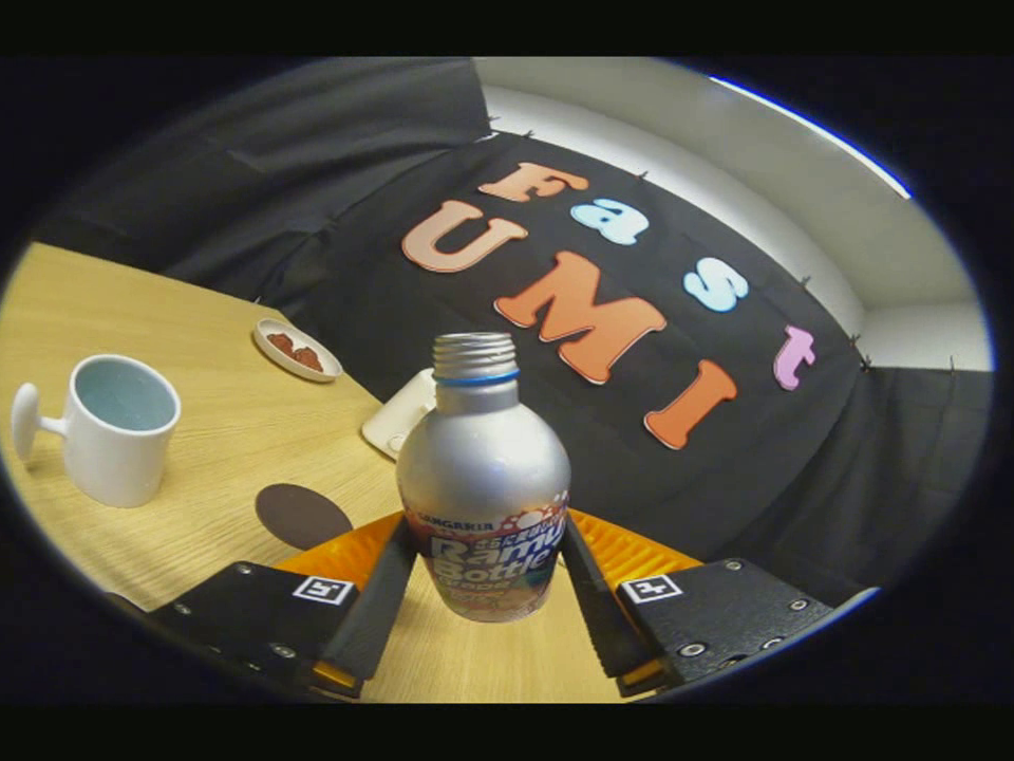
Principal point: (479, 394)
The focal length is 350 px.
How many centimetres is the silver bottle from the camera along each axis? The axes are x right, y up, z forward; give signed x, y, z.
(0.1, -2.6, 10.7)
